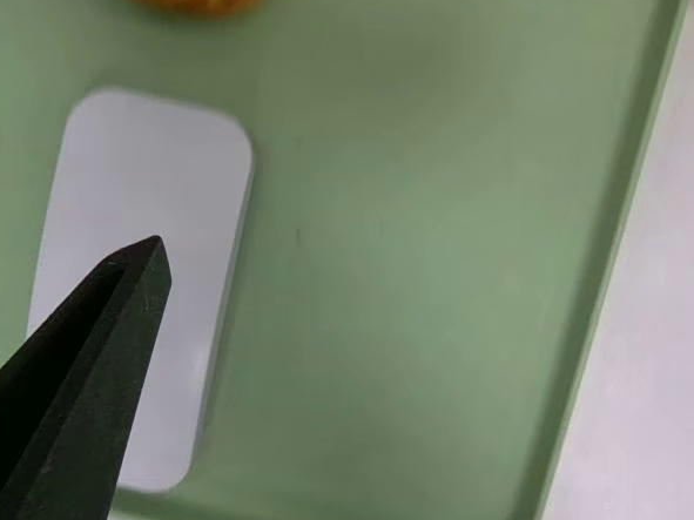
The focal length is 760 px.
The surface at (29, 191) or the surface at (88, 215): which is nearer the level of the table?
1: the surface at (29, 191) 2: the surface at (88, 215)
1

